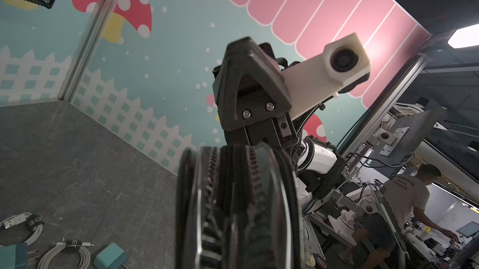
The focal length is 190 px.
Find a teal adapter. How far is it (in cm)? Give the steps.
Pixel: (111, 259)
Edges: (102, 250), (119, 268)
Apparent span = sqrt((119 - 102)^2 + (268 - 250)^2) = 25 px
Real span ≈ 4.9 cm
Depth = focal length * real span / apparent span = 190 * 4.9 / 25 = 37.2 cm
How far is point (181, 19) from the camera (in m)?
0.687
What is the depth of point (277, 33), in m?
0.672
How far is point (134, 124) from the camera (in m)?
0.774
